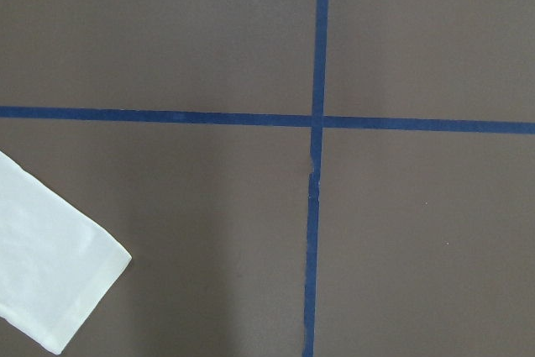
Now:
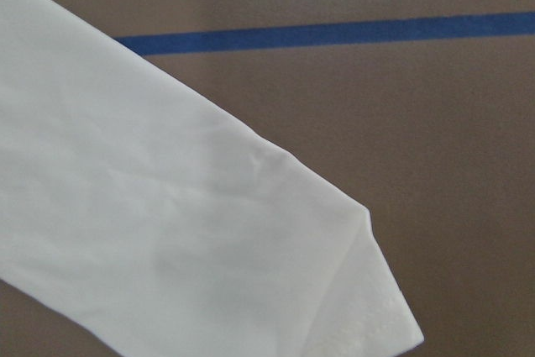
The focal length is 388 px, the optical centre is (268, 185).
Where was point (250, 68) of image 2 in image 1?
[5, 119]
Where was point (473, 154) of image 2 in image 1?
[125, 174]
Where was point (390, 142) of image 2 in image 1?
[82, 165]
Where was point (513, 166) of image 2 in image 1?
[145, 181]
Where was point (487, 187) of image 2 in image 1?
[131, 191]
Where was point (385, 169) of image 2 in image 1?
[80, 180]
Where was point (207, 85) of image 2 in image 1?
out of view
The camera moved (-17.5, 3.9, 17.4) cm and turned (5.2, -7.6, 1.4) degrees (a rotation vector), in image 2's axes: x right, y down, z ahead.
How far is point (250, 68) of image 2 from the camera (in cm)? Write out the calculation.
Match in image 1: (5, 119)
Lens distortion: small
With the camera's turn undone = (5, 119) rotated by (-5.2, 7.6, -1.4) degrees = (75, 164)
Disparity in x = 75 - 250 = -175 px
Pixels from centre = 75 - 268 = -193 px
Depth = (focal length * move right - pixels from centre * move ahead) / disparity = (388 * (-17.5) - (-193) * 17.4) / (-175) = (-6790 - (-3358.2)) / (-175) = -3431.8 / (-175) = 19.6 cm
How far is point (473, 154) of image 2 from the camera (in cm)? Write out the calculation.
Match in image 1: (125, 174)
Lens distortion: small
With the camera's turn undone = (125, 174) rotated by (-5.2, 7.6, -1.4) degrees = (181, 212)
Disparity in x = 181 - 473 = -292 px
Pixels from centre = 181 - 268 = -87 px
Depth = (focal length * move right - pixels from centre * move ahead) / disparity = (388 * (-17.5) - (-87) * 17.4) / (-292) = (-6790 - (-1513.8)) / (-292) = -5276.2 / (-292) = 18.1 cm
